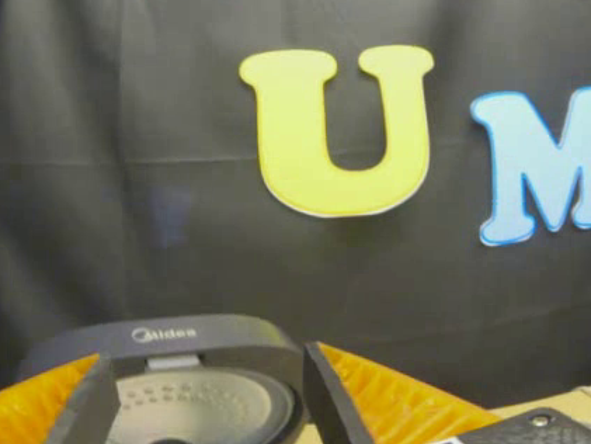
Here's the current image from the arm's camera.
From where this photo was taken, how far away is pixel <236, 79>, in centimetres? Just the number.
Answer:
74.1
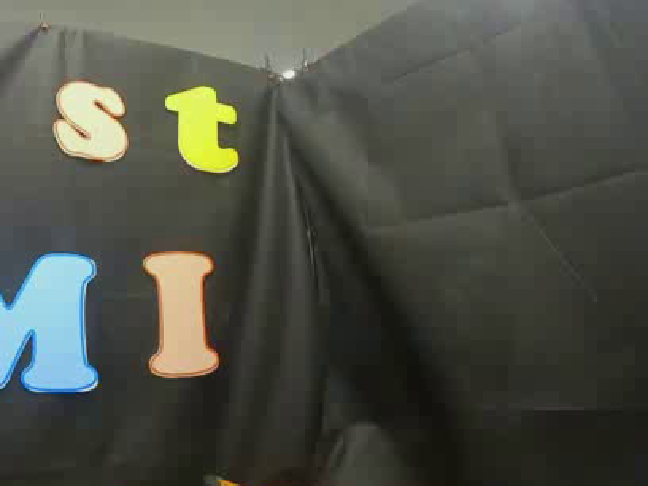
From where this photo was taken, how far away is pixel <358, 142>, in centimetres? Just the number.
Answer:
125.1
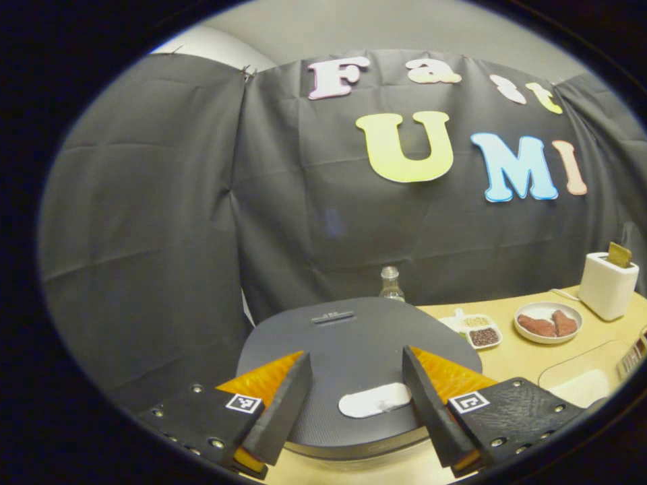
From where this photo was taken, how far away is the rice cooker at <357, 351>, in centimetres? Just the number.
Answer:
18.5
